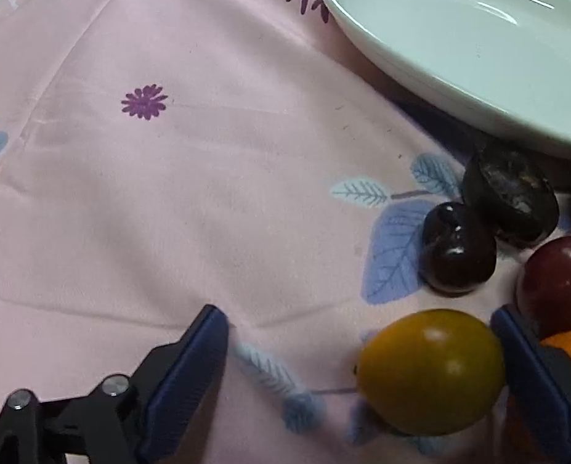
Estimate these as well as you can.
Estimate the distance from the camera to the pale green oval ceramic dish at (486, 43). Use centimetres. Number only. 20.3
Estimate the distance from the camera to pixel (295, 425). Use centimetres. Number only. 10.3
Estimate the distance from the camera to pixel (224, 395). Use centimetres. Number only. 10.8
